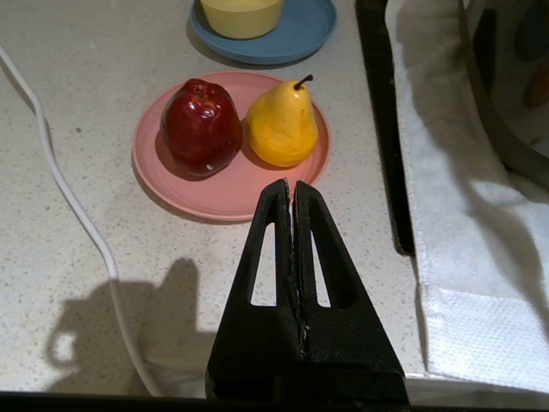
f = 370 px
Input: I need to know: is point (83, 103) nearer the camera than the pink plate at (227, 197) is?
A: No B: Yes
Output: A
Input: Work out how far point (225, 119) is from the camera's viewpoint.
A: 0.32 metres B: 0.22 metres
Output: A
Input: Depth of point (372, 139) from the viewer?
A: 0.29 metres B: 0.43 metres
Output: B
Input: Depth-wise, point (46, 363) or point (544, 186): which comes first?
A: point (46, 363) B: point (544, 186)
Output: A
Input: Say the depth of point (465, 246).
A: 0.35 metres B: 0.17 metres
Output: A
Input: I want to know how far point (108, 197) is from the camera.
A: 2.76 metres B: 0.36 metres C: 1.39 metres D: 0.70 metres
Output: B
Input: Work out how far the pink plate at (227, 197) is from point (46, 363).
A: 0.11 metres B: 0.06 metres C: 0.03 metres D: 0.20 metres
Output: D
